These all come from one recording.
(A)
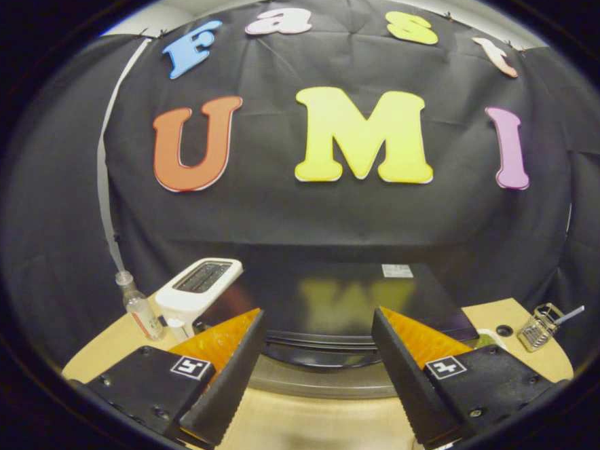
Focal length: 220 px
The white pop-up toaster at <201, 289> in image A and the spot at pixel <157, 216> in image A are 41 cm apart.
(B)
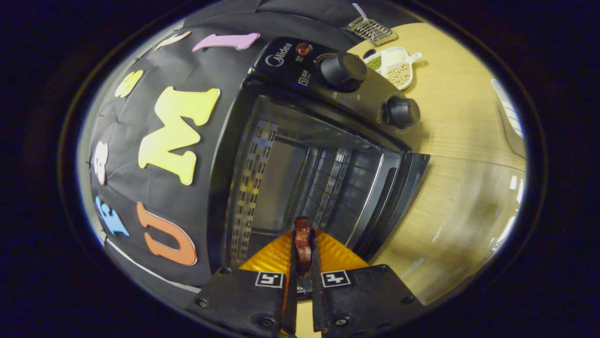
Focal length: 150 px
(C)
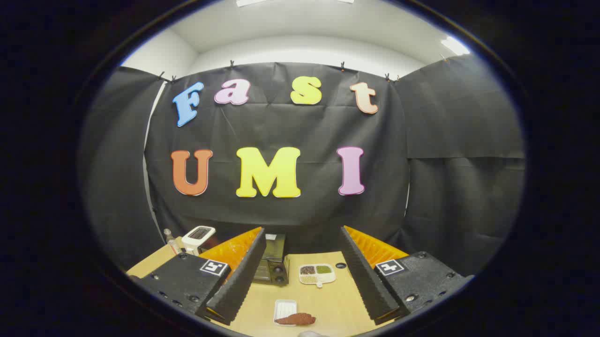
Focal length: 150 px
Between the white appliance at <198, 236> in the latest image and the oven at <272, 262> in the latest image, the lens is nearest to the oven.
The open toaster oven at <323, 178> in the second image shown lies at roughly 24 cm from the camera.
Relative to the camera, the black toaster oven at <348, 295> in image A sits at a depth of 28 cm.
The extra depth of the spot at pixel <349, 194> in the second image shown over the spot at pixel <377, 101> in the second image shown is 9 cm.
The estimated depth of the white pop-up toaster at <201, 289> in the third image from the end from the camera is 35 cm.
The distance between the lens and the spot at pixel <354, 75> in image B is 8 cm.
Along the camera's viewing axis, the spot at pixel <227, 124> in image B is 8 cm out.
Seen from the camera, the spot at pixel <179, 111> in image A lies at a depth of 53 cm.
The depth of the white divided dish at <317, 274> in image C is 51 cm.
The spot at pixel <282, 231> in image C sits 77 cm from the camera.
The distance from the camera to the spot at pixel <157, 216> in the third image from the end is 60 cm.
